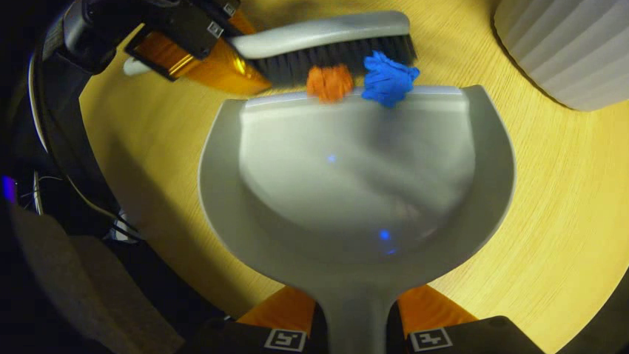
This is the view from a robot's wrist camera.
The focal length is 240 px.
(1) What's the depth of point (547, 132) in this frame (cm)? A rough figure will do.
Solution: Approx. 14 cm.
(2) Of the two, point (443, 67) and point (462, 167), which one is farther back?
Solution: Point (443, 67).
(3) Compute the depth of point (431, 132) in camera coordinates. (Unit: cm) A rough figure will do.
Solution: Approx. 16 cm.
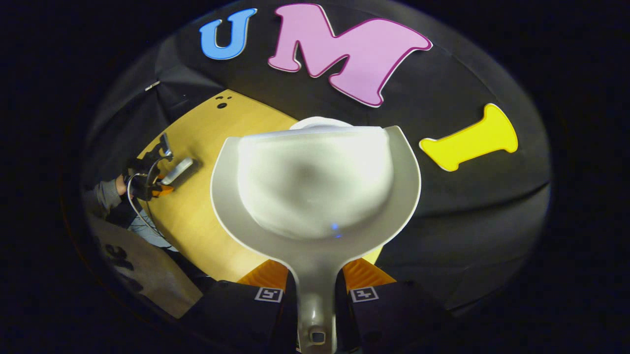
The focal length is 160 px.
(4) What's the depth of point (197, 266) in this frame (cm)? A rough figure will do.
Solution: Approx. 30 cm.
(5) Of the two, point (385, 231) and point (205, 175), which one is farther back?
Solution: Point (205, 175).
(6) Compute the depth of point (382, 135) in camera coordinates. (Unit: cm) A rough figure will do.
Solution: Approx. 17 cm.
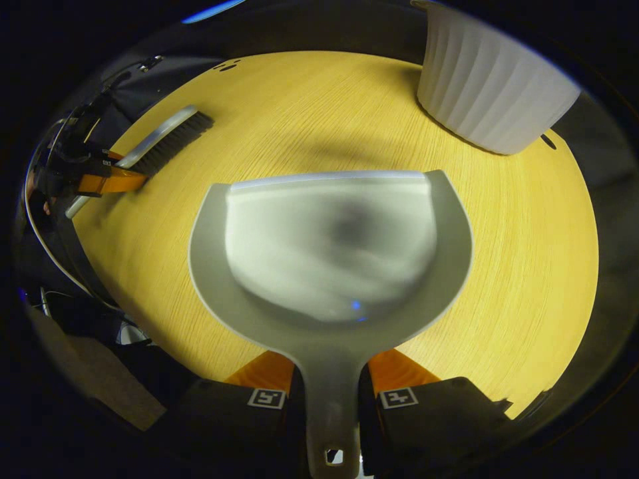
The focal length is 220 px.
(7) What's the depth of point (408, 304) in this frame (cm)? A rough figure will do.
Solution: Approx. 14 cm.
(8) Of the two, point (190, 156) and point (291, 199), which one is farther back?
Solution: Point (190, 156).
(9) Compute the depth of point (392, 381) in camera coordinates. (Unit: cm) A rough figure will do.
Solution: Approx. 8 cm.
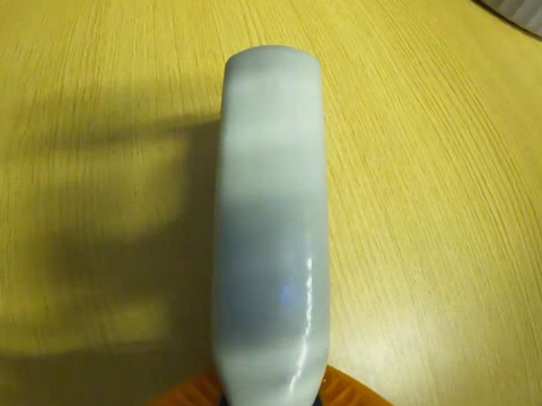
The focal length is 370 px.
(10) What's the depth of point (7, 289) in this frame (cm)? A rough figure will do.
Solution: Approx. 16 cm.
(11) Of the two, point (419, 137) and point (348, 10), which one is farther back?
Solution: Point (348, 10).
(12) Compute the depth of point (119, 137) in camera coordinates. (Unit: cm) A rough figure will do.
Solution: Approx. 19 cm.
